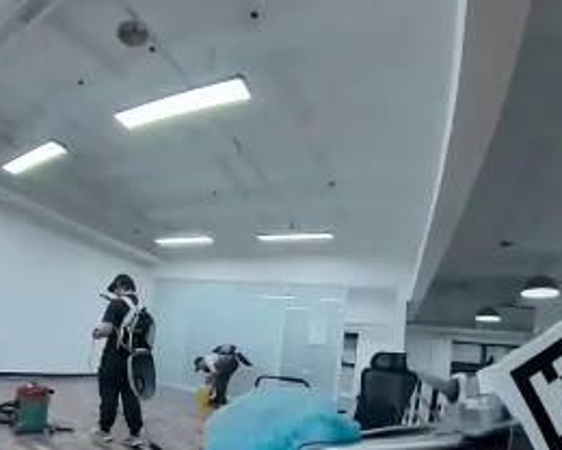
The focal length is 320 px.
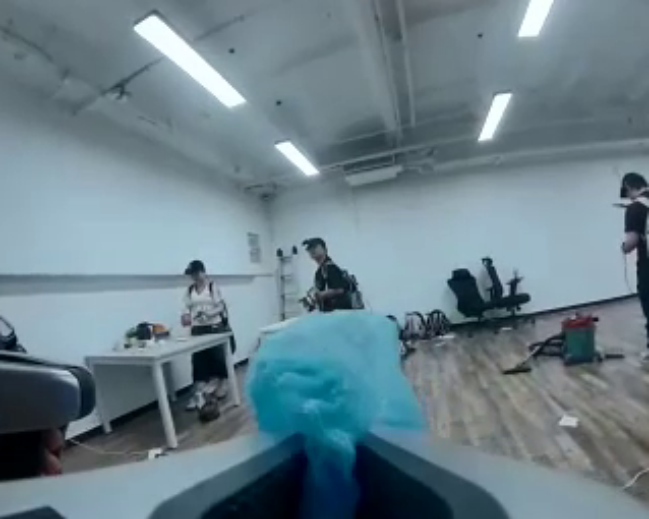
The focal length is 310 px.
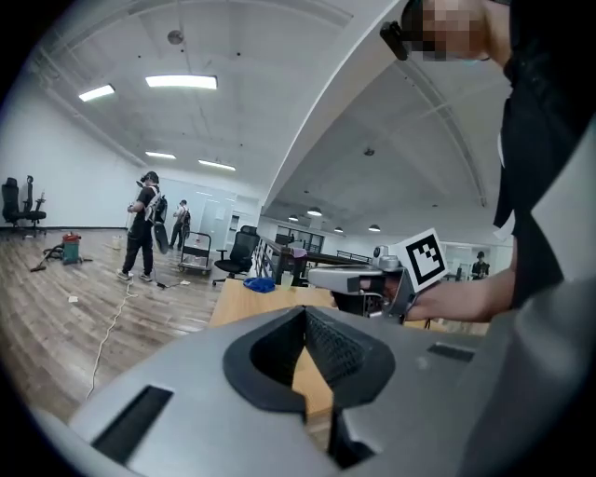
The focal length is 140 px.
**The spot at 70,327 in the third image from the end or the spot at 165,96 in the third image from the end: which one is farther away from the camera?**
The spot at 70,327 in the third image from the end.

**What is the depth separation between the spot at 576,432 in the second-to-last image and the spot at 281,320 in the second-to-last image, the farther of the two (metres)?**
About 4.81 m.

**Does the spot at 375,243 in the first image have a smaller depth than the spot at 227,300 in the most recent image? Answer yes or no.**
No.

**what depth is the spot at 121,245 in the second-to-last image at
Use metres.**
About 2.94 m.

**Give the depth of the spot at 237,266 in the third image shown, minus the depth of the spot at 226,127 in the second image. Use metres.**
-1.60 m.

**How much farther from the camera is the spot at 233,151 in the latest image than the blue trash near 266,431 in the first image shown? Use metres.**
3.98 m.

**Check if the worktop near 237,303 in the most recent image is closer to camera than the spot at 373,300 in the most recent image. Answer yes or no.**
No.

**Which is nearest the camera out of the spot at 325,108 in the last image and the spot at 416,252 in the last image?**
The spot at 416,252 in the last image.

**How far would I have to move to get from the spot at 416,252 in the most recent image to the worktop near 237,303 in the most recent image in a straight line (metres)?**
About 0.68 m.

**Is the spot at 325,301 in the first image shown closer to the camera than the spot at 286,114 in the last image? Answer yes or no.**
No.

